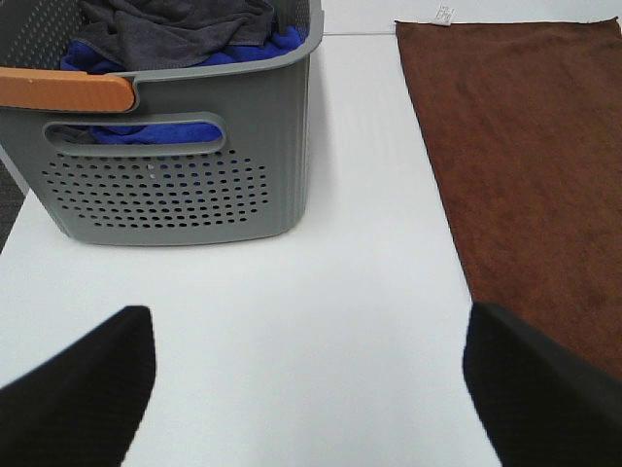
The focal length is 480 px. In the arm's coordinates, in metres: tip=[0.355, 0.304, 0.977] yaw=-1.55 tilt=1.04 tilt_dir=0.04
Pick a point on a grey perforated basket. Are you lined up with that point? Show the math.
Grey perforated basket: pixel (236, 187)
Where the gripper would land if it went straight down: below the picture
Gap right in the picture ≈ -0.059 m
Gap up in the picture ≈ 0.207 m
Picture right, in the arm's axes = (cos(yaw), sin(yaw)) = (cos(-1.55), sin(-1.55)) = (0.021, -1.000)
Picture up, in the arm's axes = (-sin(yaw), cos(yaw)) = (1.000, 0.021)
Move = gap right × picture right + gap up × picture up = -0.059 × (0.021, -1.000) + 0.207 × (1.000, 0.021) = (0.206, 0.063) m
Goal = tip + move = (0.355, 0.304) + (0.206, 0.063) = (0.561, 0.367) m
Length of the move = √(0.206² + 0.063²) = 0.215 m
Lined up (within 0.02 m)? 0.215 ≥ 0.02, so no
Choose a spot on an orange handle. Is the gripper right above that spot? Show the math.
Orange handle: pixel (46, 89)
Where the gripper would land if it went straight down: below the picture
Gap right in the picture ≈ -0.161 m
Gap up in the picture ≈ 0.192 m
Picture right, in the arm's axes = (cos(yaw), sin(yaw)) = (cos(-1.55), sin(-1.55)) = (0.021, -1.000)
Picture up, in the arm's axes = (-sin(yaw), cos(yaw)) = (1.000, 0.021)
Move = gap right × picture right + gap up × picture up = -0.161 × (0.021, -1.000) + 0.192 × (1.000, 0.021) = (0.189, 0.165) m
Goal = tip + move = (0.355, 0.304) + (0.189, 0.165) = (0.544, 0.469) m
Length of the move = √(0.189² + 0.165²) = 0.251 m
Lined up (within 0.02 m)? 0.251 ≥ 0.02, so no
